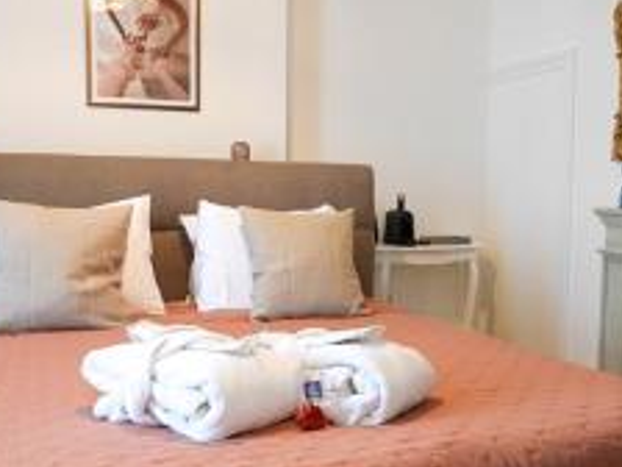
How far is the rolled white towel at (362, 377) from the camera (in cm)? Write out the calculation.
Endpoints: (321, 390), (437, 376)
True size ≈ 24.9 cm
Size in the image = √((437 - 321)² + (390 - 376)²) = 117 px
Focal length ≈ 720 px
Distance from the camera = focal length · true size / size in the image = 720 · 24.9 / 117 = 153.2 cm
